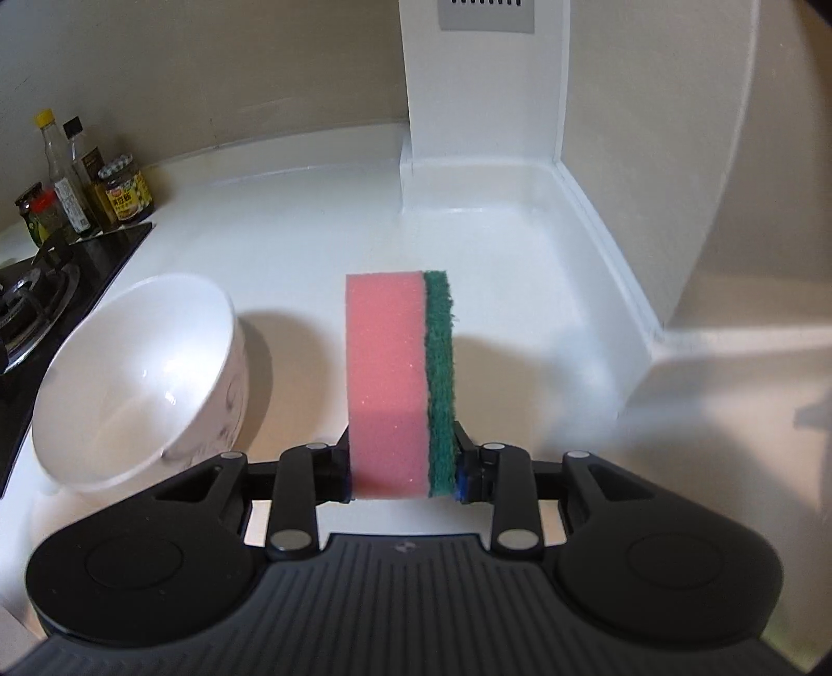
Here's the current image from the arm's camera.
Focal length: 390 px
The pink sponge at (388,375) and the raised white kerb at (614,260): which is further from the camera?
The raised white kerb is the more distant one.
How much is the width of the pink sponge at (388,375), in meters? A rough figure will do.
Probably around 0.03 m.
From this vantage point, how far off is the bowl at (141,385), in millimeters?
Maybe 245 mm.
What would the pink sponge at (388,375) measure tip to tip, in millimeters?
Around 63 mm, longest side.
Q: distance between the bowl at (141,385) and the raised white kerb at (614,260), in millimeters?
Around 348 mm.
